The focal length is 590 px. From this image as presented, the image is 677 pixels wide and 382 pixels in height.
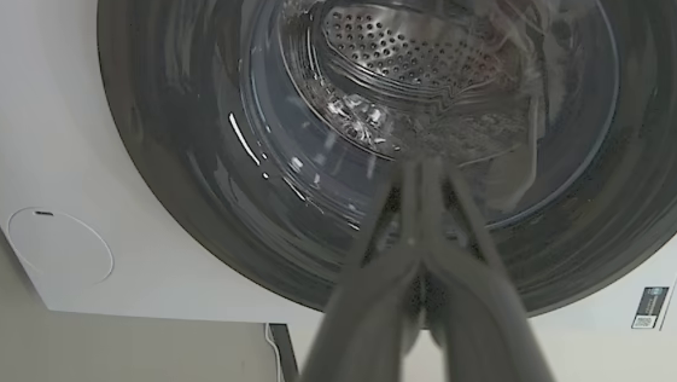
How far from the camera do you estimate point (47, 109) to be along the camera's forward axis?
57.5 cm

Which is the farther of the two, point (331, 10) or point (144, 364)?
point (144, 364)

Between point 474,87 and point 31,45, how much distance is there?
38.0cm

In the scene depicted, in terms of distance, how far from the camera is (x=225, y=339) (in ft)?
4.553

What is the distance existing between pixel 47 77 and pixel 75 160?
0.089 meters

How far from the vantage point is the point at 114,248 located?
0.683 metres

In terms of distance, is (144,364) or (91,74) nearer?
(91,74)

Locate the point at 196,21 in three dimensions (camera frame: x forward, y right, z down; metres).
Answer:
(0.468, -0.106, -0.130)

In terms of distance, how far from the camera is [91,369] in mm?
935

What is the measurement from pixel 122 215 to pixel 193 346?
669 millimetres

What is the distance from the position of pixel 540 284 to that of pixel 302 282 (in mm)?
236

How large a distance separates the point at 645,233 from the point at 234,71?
0.384 metres

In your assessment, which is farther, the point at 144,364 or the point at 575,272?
the point at 144,364

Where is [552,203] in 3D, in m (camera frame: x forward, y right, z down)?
(0.535, 0.198, 0.013)

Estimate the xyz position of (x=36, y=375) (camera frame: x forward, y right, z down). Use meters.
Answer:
(0.824, -0.367, 0.225)

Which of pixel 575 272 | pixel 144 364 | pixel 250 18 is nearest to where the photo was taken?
pixel 250 18

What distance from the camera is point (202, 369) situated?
4.227 ft

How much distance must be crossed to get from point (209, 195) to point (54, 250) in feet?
0.764

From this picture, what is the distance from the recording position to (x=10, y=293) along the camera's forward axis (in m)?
0.769

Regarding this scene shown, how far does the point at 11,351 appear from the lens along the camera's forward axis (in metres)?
0.778

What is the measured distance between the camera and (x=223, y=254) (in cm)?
60.9

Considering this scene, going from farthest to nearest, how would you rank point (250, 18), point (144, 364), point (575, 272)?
point (144, 364), point (575, 272), point (250, 18)

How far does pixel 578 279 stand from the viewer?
0.552m
